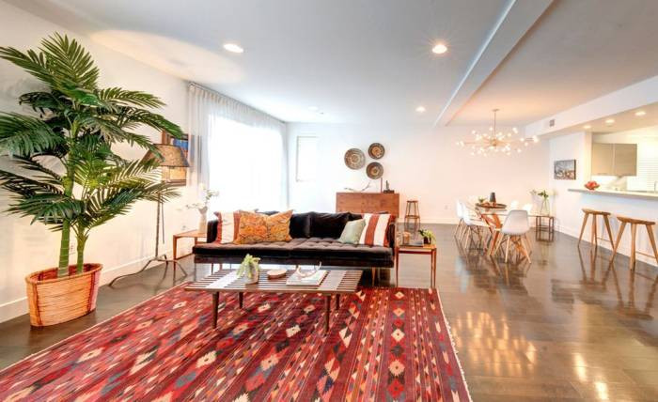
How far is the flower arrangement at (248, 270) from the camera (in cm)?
248.2
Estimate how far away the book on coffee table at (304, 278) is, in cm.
245.5
